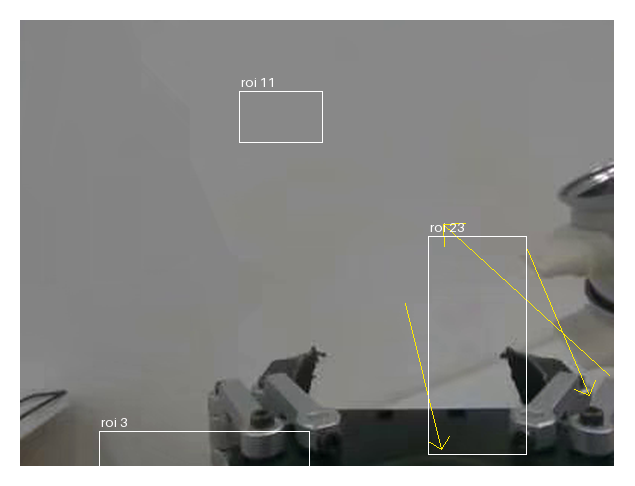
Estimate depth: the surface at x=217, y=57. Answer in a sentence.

That's 63.0cm.

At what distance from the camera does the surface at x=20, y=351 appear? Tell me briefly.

70.7cm from the camera.

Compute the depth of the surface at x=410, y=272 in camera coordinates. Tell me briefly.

Looks like 64.7cm.

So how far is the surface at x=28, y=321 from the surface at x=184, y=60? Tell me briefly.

Just about 39.2cm.

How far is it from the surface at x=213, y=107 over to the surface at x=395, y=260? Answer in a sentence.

My estimate is 29.8cm.

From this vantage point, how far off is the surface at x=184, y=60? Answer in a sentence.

I'd say 63.3cm.

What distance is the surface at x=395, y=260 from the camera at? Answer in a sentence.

I'd say 64.7cm.

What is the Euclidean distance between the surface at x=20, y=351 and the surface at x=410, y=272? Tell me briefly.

Roughly 52.1cm in a straight line.

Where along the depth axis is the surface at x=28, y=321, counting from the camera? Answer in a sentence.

The surface at x=28, y=321 sits about 69.9cm away.

